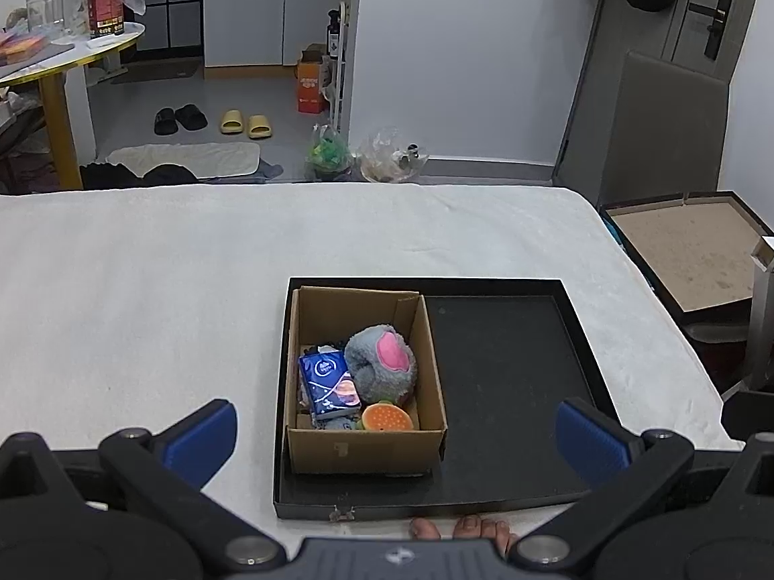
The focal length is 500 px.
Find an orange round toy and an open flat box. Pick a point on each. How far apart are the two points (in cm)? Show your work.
Orange round toy: pixel (385, 416), depth: about 47.1 cm
Open flat box: pixel (692, 254), depth: about 83.0 cm
Offset in the image plane: about 59.7 cm
Depth offset = 83.0 - 47.1 = 35.9 cm
Total distance = sqrt(offset in the image plane^2 + depth offset^2) = sqrt(59.7^2 + 35.9^2) = 69.7 cm
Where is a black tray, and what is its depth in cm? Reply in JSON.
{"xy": [504, 361], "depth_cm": 59.7}
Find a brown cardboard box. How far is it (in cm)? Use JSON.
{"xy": [363, 448], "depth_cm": 42.2}
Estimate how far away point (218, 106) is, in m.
2.145
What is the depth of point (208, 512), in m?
0.064
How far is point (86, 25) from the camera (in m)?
0.925
